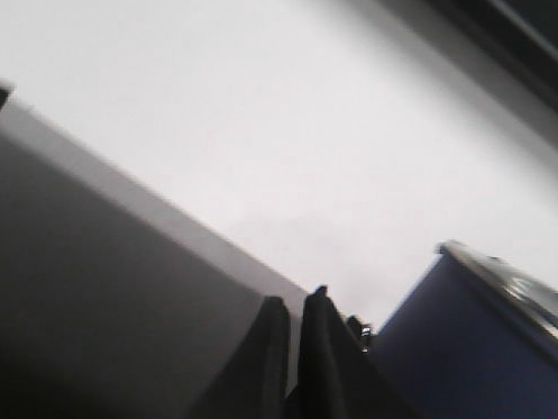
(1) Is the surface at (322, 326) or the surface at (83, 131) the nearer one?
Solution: The surface at (322, 326)
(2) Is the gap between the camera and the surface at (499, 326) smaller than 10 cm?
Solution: No
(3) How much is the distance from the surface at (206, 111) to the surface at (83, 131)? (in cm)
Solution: 11.9 cm
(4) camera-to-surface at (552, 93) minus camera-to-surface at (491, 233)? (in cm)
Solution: -10.3 cm
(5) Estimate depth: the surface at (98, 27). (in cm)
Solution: 51.3 cm
